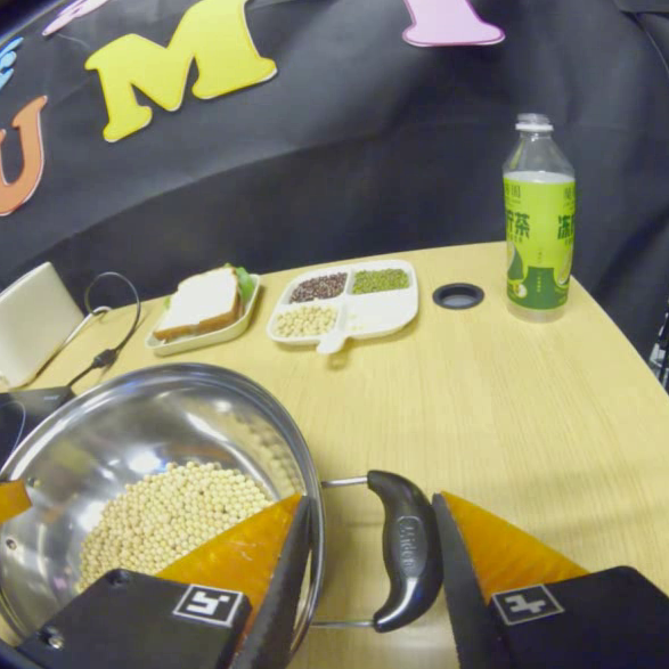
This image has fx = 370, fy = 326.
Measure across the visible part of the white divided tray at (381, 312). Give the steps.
Actual span ≈ 16.8 cm
Opposite edges: (268, 323), (419, 290)
Apparent span = √((419 − 268)² + (323 − 290)²) = 155 px
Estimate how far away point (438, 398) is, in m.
0.27
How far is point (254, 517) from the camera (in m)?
0.12
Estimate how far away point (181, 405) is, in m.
0.25
